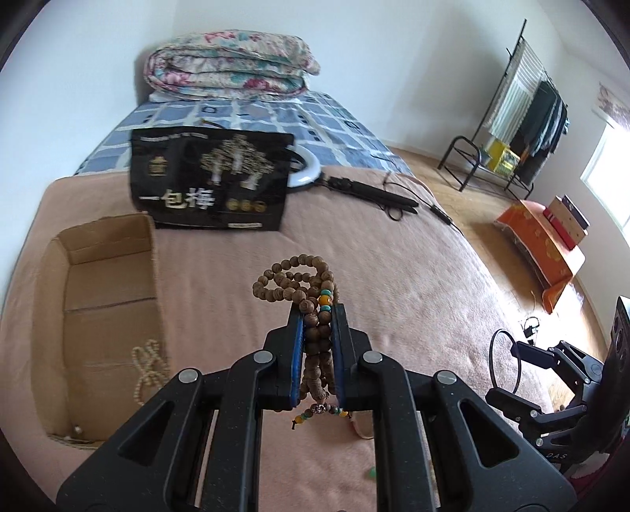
1. Which is nearer in depth, the folded quilt at <232, 65> or the spot at <395, 66>?
folded quilt at <232, 65>
2. Is it the pink blanket at <354, 252> or the wooden floor at <472, 197> that's closer to the camera?
pink blanket
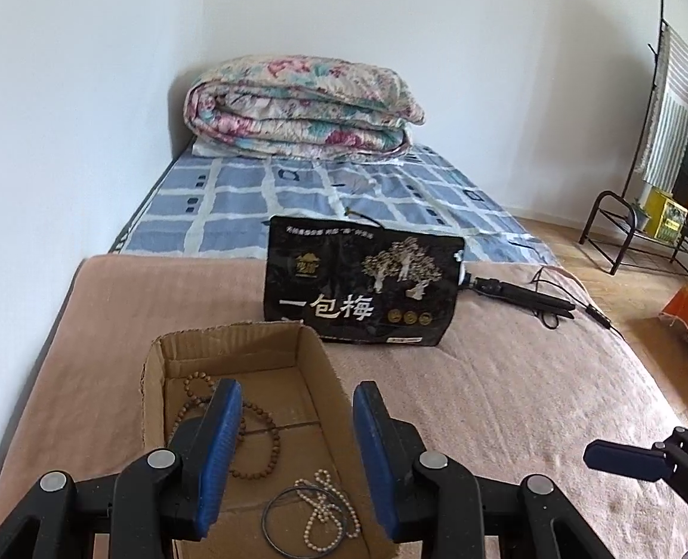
3. Which is nearer in depth, the open cardboard box at <330, 374> or the black snack bag at <361, 289>?
open cardboard box
4. Is it the spot at <402, 163> or the spot at <540, 370> that's closer to the camera?
spot at <540, 370>
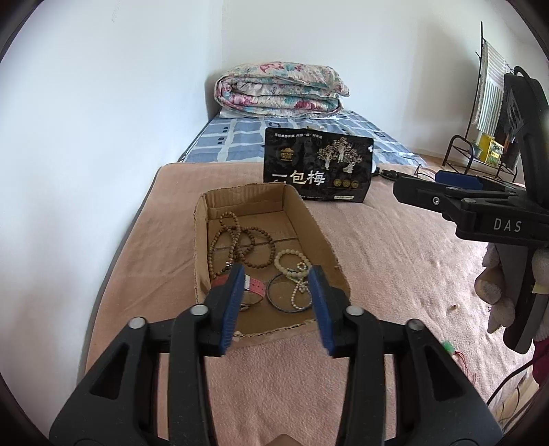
5. Which is nearer in depth, the cardboard box at <311, 219> or the pink watch strap at <254, 286>?
pink watch strap
6. Is it the spot at <402, 315> or the spot at <180, 205> that's closer to the camera?
spot at <402, 315>
